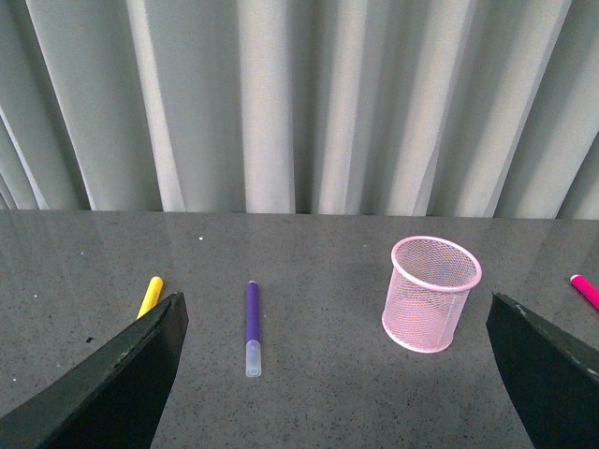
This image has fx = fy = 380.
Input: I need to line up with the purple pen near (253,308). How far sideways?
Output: 6.3 cm to the left
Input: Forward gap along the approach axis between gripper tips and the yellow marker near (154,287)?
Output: 28.7 cm
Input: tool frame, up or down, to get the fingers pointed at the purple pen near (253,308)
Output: down
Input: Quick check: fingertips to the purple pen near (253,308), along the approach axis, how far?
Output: 25.8 cm
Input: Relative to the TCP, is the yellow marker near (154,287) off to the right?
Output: no
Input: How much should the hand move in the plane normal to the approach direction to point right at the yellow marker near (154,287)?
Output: 18.8 cm to the left; 22.3 cm down
